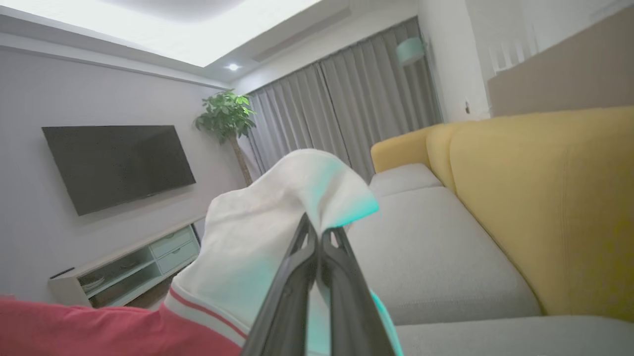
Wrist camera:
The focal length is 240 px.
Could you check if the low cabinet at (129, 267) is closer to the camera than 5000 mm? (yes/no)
Yes
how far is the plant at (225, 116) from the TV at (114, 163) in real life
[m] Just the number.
1.507
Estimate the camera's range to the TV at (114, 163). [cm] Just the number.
213.4
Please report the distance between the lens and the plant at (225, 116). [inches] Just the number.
129.1
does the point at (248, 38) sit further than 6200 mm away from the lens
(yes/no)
No
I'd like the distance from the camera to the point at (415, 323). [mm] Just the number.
601
